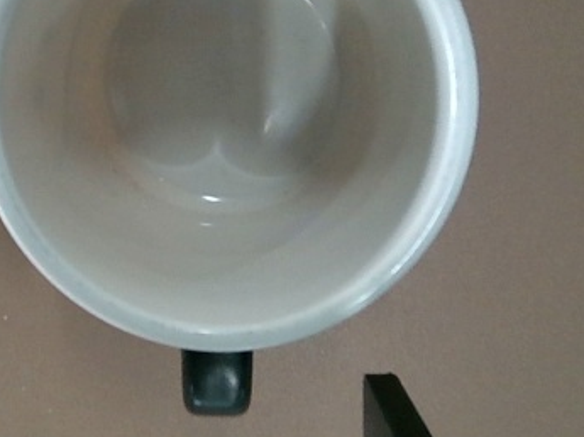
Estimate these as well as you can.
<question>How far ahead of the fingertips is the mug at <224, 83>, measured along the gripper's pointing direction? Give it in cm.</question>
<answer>5.2 cm.</answer>
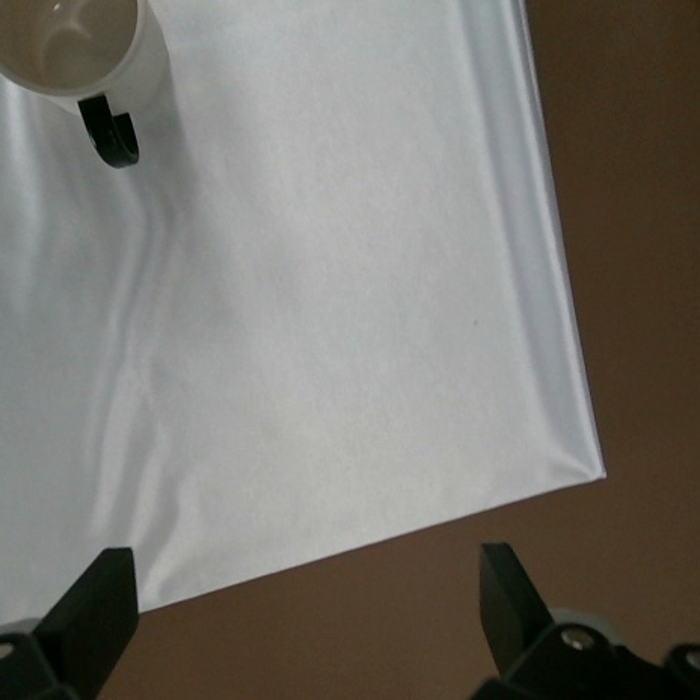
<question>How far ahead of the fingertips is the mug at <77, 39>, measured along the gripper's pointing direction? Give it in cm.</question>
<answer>24.8 cm.</answer>
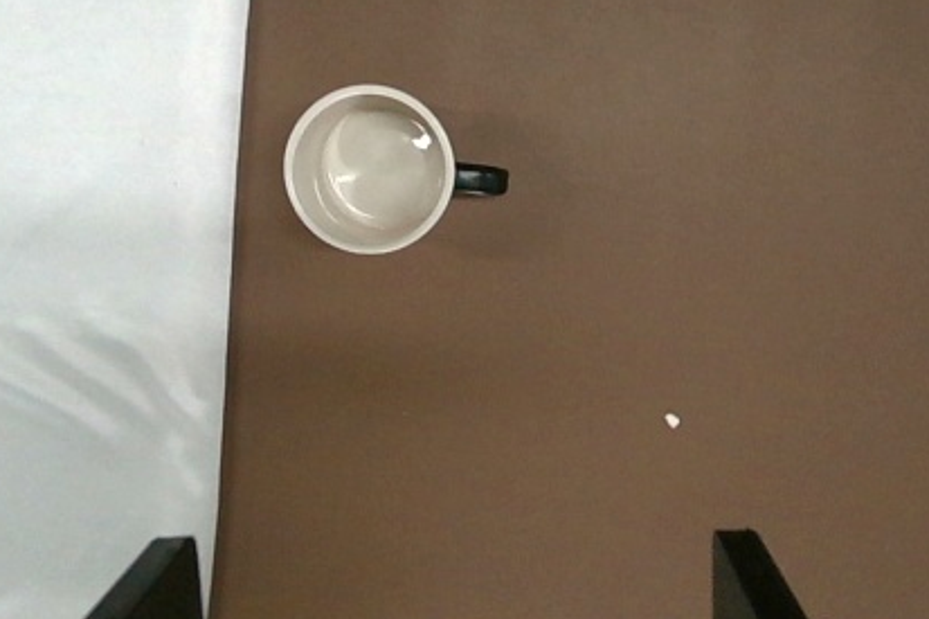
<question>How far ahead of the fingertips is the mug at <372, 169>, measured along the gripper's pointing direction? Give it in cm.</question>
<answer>40.6 cm.</answer>
